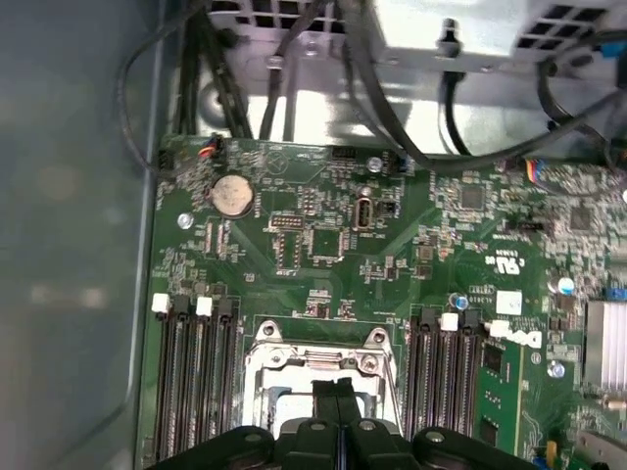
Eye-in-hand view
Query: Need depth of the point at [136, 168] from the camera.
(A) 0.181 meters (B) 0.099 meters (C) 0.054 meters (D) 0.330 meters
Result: (A) 0.181 meters
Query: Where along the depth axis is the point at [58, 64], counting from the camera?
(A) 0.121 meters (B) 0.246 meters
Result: (A) 0.121 meters
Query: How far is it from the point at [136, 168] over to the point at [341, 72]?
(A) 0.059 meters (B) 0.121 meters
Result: (B) 0.121 meters
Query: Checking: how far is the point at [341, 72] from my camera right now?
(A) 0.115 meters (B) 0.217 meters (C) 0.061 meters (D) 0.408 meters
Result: (B) 0.217 meters
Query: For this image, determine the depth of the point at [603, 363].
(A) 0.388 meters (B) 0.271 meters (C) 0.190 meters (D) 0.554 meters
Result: (C) 0.190 meters
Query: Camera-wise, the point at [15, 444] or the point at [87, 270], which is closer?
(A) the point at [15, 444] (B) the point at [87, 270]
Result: (A) the point at [15, 444]
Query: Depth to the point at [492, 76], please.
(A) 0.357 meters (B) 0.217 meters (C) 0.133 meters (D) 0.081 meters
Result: (B) 0.217 meters
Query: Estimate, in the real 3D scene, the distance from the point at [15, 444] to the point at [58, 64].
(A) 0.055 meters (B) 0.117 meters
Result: (B) 0.117 meters
